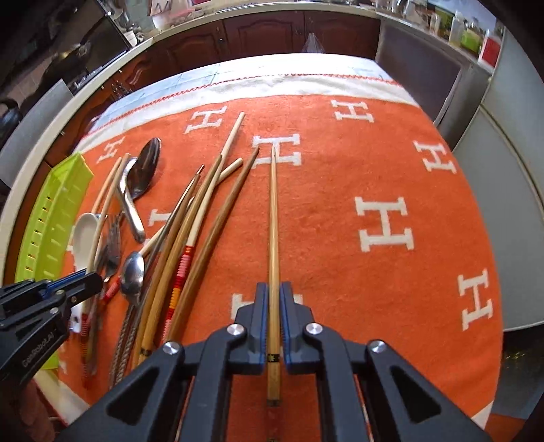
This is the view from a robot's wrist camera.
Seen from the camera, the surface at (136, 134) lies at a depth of 23 cm.
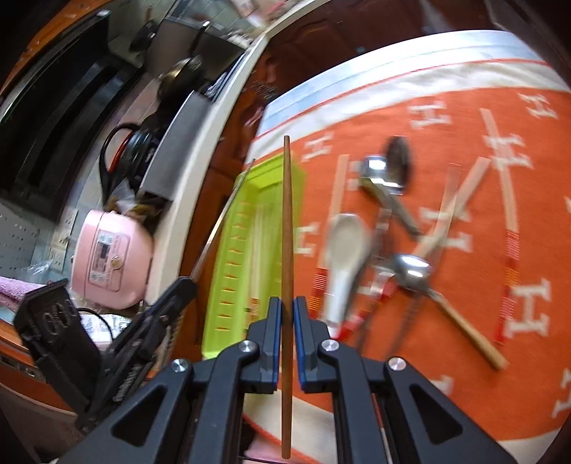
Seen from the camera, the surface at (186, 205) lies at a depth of 42 cm.
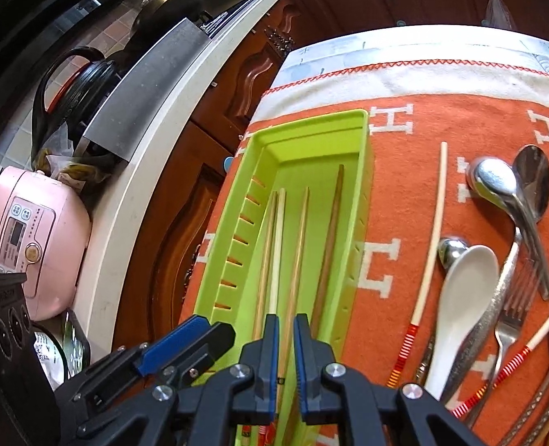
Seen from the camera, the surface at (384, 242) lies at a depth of 17 cm.
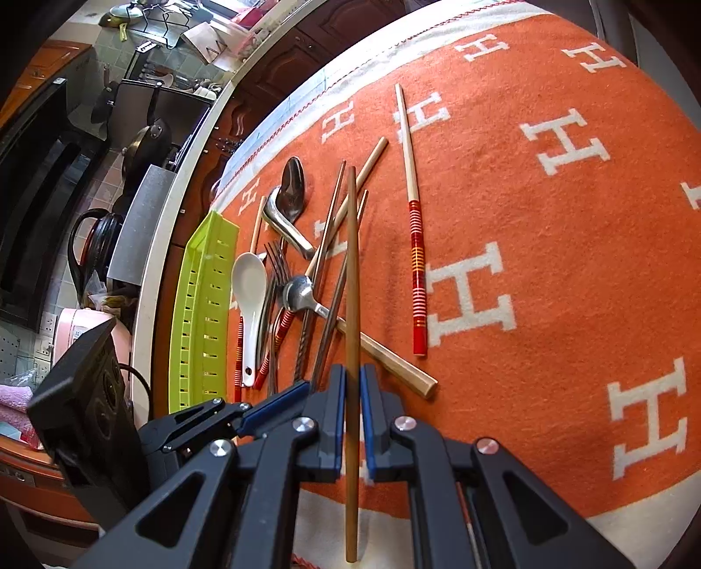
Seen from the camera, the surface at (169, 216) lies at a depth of 49 cm.
